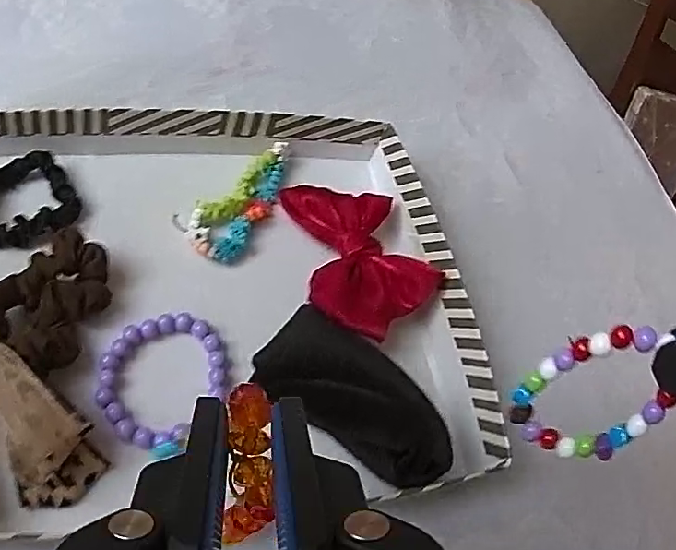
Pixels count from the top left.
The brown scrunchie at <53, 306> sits 24.1 cm from the camera.
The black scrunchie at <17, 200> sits 28.3 cm from the camera.
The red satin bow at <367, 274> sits 30.8 cm from the camera.
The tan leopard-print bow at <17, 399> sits 20.4 cm from the camera.
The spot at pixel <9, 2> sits 31.2 cm from the camera.
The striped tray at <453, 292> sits 31.2 cm from the camera.
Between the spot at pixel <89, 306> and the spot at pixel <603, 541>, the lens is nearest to the spot at pixel <89, 306>.
